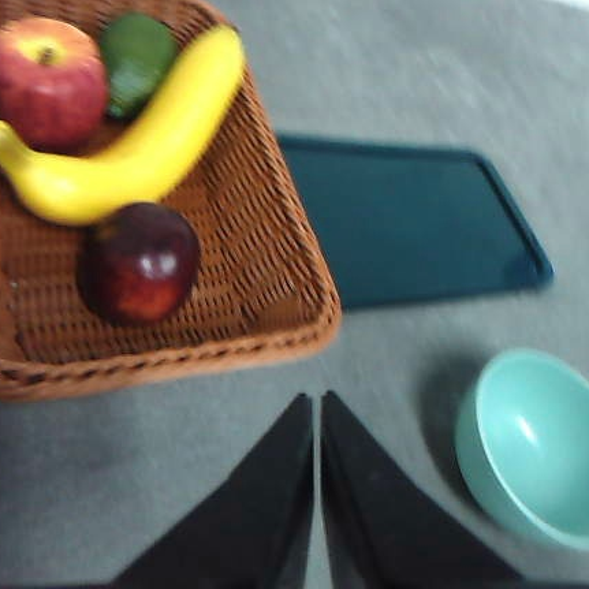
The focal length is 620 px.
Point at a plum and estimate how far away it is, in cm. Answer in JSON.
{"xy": [140, 263], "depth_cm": 30.8}
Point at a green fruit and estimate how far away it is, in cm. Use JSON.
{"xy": [134, 52], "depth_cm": 39.1}
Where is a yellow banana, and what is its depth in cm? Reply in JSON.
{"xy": [123, 138], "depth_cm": 37.2}
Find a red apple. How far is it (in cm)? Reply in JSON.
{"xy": [44, 78], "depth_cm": 33.2}
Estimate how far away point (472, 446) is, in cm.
36.5
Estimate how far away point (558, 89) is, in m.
0.799
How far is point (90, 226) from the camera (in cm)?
34.9
